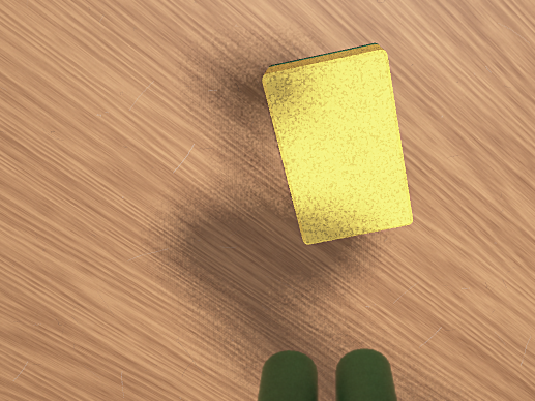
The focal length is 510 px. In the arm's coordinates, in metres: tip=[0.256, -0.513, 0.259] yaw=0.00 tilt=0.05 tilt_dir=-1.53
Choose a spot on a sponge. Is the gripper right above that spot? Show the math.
Sponge: at (339, 143)
Where the gripper would land: (321, 147)
Offset right in the picture ≈ 0.010 m
Offset up in the picture ≈ 0.003 m
Picture right, in the arm's axes = (cos(yaw), sin(yaw)) = (cos(0.00), sin(0.00)) = (1.000, 0.000)
Picture up, in the arm's axes = (-sin(yaw), cos(yaw)) = (0.000, 1.000)
Move = offset right * picture right + offset up * picture up = 0.010 * (1.000, 0.000) + 0.003 * (0.000, 1.000) = (0.010, 0.003) m
Goal = tip + move = (0.256, -0.513) + (0.010, 0.003) = (0.266, -0.510) m
Length of the move = sqrt(0.010^2 + 0.003^2) = 0.010 m
Lined up (within 0.02 m)? 0.010 < 0.02, so yes
